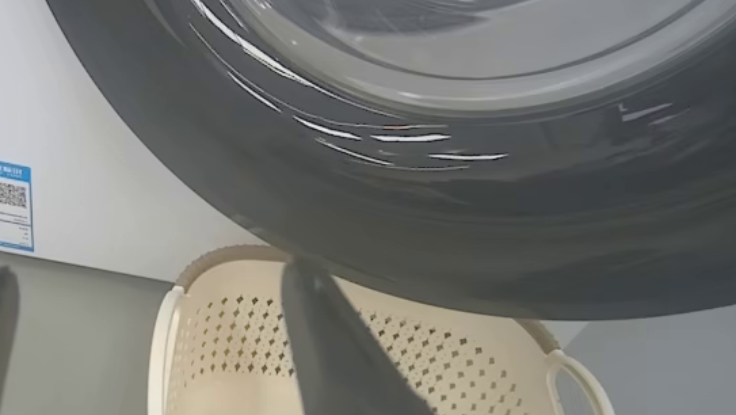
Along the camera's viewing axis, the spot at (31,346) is fifty-one centimetres out.
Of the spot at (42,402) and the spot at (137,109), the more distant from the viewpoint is the spot at (42,402).
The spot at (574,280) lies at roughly thirty-seven centimetres from the camera.
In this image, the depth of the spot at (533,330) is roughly fifty-three centimetres.
